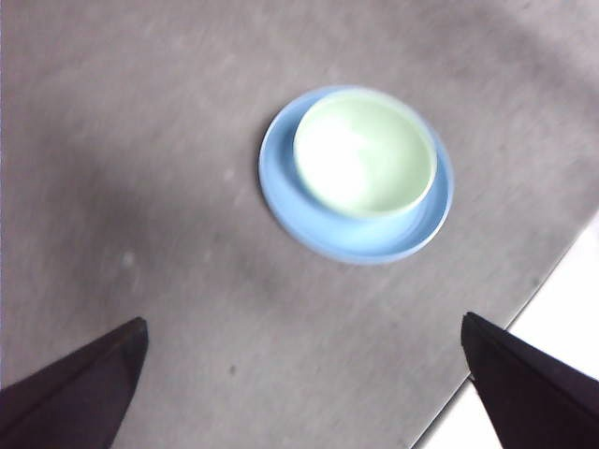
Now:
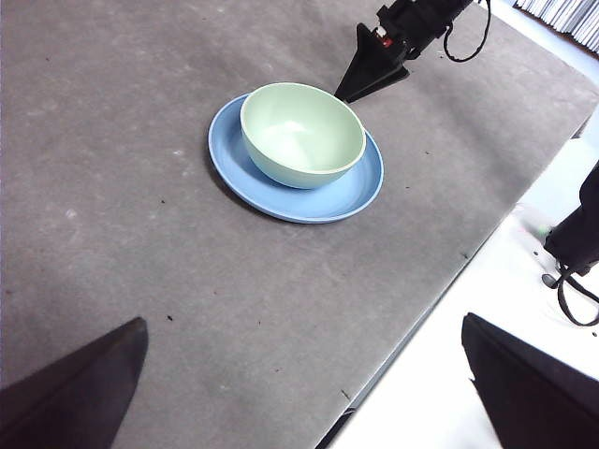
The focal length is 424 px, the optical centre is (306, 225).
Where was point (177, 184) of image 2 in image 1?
[231, 215]
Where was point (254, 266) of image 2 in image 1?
[311, 308]
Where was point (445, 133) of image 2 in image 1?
[526, 118]
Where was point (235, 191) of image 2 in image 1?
[291, 226]
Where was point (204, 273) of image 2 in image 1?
[263, 320]
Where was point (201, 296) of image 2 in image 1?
[261, 346]
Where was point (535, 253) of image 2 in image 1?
out of view
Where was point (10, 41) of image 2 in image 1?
[42, 38]
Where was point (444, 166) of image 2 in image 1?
[521, 165]
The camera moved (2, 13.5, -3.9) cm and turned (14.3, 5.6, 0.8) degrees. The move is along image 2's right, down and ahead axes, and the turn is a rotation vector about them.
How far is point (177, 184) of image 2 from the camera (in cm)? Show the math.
Same point in image 1: (231, 215)
Lens distortion: small
With the camera's turn undone = (231, 215) rotated by (-14.3, -5.6, -0.8) degrees = (185, 325)
Parallax in y = 325 - 184 = 141 px
Pixels from centre = 325 - 225 = 100 px
Depth = (focal length * move down - pixels from centre * move ahead) / parallax = (424 * 13.5 - 100 * (-3.9)) / 141 = (5724 - (-390)) / 141 = 6114 / 141 = 43.4 cm
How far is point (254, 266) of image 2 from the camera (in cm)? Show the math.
Same point in image 1: (311, 308)
Lens distortion: small
With the camera's turn undone = (311, 308) rotated by (-14.3, -5.6, -0.8) degrees = (270, 427)
Parallax in y = 427 - 266 = 161 px
Pixels from centre = 427 - 225 = 202 px
Depth = (focal length * move down - pixels from centre * move ahead) / parallax = (424 * 13.5 - 202 * (-3.9)) / 161 = (5724 - (-787.8)) / 161 = 6511.8 / 161 = 40.4 cm
